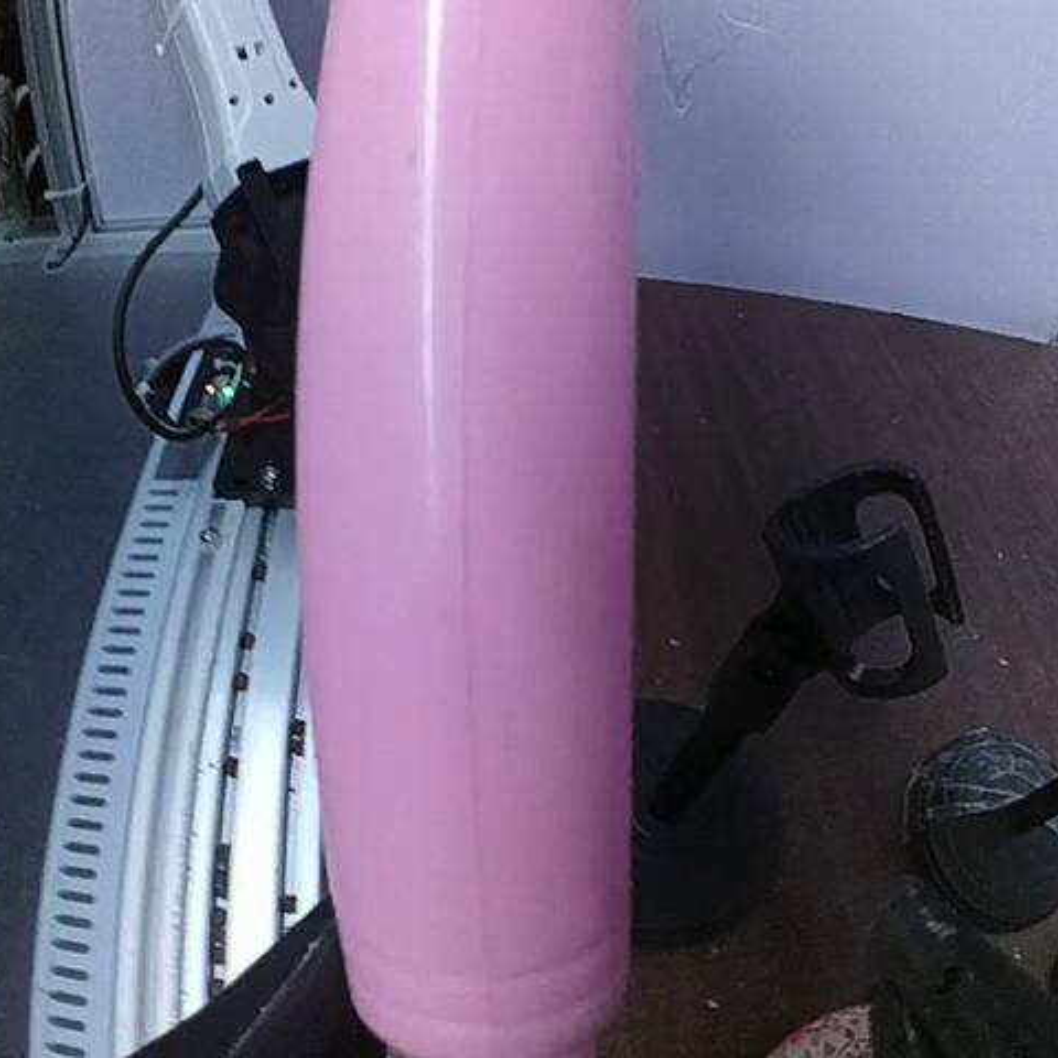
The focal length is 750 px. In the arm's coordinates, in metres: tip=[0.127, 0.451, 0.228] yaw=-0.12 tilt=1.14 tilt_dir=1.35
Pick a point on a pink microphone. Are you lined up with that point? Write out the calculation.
Pink microphone: at (466, 353)
Going straight down, the gripper lands at: (516, 1013)
Gap right in the picture: about -0.027 m
Gap up in the picture: about 0.027 m
Picture right, in the arm's axes = (cos(yaw), sin(yaw)) = (cos(-0.12), sin(-0.12)) = (0.993, -0.120)
Picture up, in the arm's axes = (-sin(yaw), cos(yaw)) = (0.120, 0.993)
Move = gap right * picture right + gap up * picture up = -0.027 * (0.993, -0.120) + 0.027 * (0.120, 0.993) = (-0.024, 0.030) m
Goal = tip + move = (0.127, 0.451) + (-0.024, 0.030) = (0.103, 0.481) m
Length of the move = sqrt((-0.024)^2 + 0.030^2) = 0.038 m
Lined up (within 0.02 m)? 0.038 >= 0.02, so no
